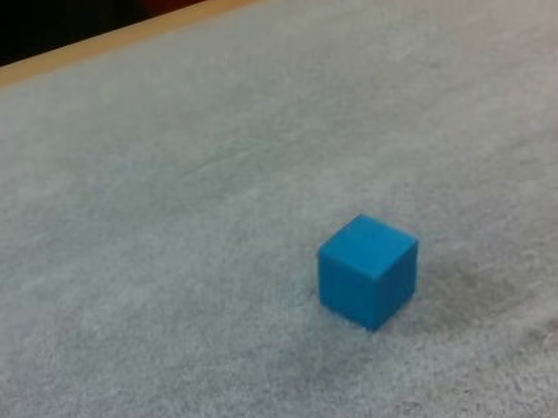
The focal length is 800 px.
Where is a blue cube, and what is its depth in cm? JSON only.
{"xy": [367, 262], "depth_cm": 37.6}
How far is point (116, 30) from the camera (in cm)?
62.7
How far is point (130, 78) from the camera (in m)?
0.58
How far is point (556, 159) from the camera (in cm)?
46.7
